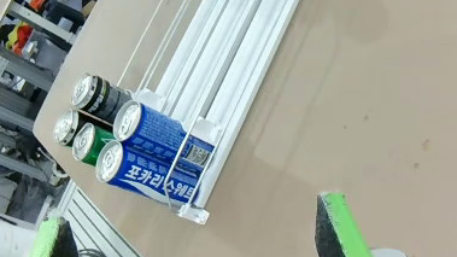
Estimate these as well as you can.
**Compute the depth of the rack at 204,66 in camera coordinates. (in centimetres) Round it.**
About 68 centimetres.

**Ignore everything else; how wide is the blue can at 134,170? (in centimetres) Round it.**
About 5 centimetres.

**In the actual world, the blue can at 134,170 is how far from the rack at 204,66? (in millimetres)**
About 237 millimetres.

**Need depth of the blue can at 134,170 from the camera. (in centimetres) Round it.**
About 50 centimetres.

